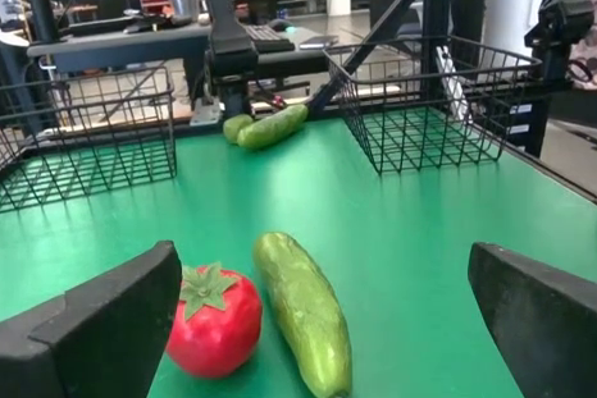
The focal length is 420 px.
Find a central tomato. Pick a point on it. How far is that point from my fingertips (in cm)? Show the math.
Where the fingertips would meet: at (329, 259), depth: about 11.0 cm
Central tomato: at (213, 321), depth: about 25.2 cm
Forward = object depth - fingertip depth = 25.2 - 11.0 = 14.2 cm
Right of the fingertips: about -5.7 cm
Down from the fingertips: about 6.3 cm
Straight-line distance = sqrt(forward^2 + right^2 + down^2) = sqrt(14.2^2 + (-5.7)^2 + 6.3^2) = 16.5 cm
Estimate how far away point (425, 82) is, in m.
0.79
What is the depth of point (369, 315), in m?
0.31
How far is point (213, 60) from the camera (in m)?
0.68
